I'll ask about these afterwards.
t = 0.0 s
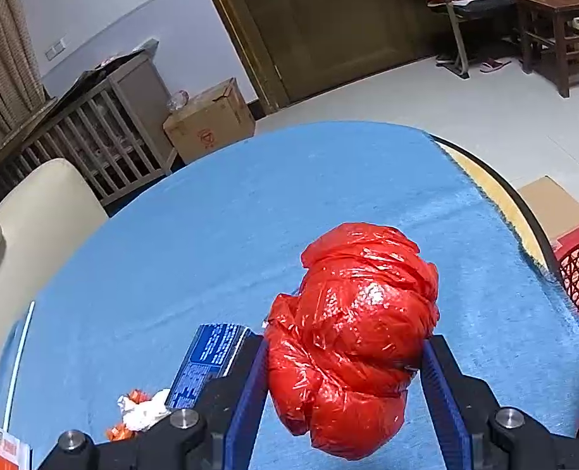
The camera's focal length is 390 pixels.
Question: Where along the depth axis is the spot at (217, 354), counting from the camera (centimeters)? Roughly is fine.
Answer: ~32 cm

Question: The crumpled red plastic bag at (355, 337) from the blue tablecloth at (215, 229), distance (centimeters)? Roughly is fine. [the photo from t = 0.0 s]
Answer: ~47 cm

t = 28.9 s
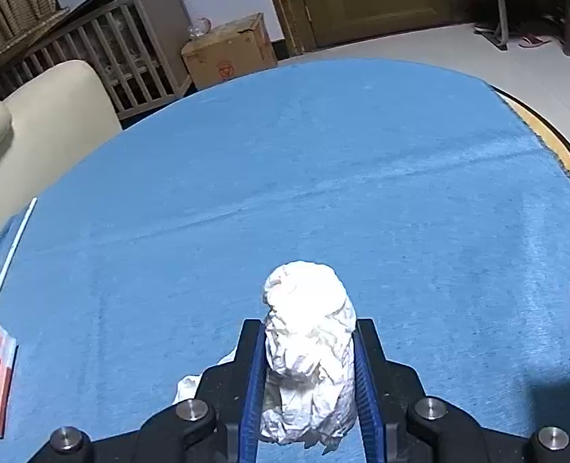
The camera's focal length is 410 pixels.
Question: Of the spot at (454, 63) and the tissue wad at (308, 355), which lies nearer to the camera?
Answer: the tissue wad at (308, 355)

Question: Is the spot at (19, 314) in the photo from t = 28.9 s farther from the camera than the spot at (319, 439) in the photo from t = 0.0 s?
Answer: yes

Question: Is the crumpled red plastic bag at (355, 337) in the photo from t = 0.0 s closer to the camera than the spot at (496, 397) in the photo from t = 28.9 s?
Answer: yes

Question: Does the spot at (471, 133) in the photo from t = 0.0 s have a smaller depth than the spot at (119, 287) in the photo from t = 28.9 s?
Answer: no

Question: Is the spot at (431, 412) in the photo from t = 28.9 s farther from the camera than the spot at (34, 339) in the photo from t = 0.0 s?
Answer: no

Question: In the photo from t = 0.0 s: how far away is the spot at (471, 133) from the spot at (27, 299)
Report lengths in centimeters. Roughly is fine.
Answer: ~170 cm

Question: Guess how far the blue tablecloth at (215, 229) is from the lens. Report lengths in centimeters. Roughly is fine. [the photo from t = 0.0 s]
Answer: ~55 cm

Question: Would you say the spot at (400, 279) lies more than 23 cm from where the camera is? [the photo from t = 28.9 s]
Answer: yes

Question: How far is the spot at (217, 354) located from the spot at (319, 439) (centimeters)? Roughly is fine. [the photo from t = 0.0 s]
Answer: ~24 cm

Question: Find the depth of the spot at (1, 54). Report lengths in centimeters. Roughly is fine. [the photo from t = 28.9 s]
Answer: ~175 cm

